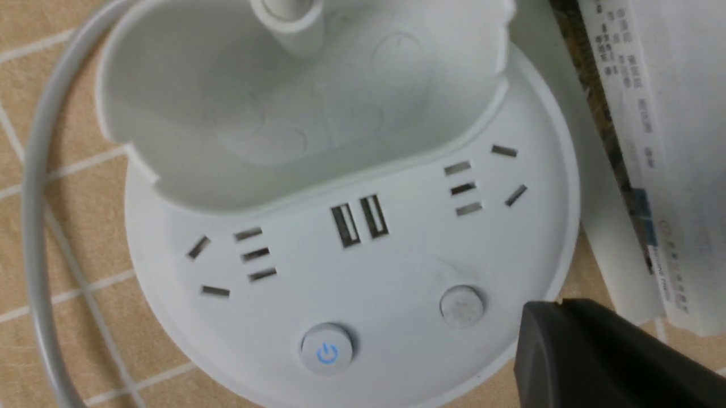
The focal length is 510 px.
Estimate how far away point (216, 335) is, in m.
0.155
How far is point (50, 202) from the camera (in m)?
0.173
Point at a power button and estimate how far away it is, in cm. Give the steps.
Position in the image: (326, 350)
Edge pixels: (300, 349), (352, 349)
Apparent span = 352 - 300 = 52 px
Physical span ≈ 1.6 cm
Depth = focal length · physical span / apparent span = 510 · 1.6 / 52 = 15.7 cm
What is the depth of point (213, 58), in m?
0.139
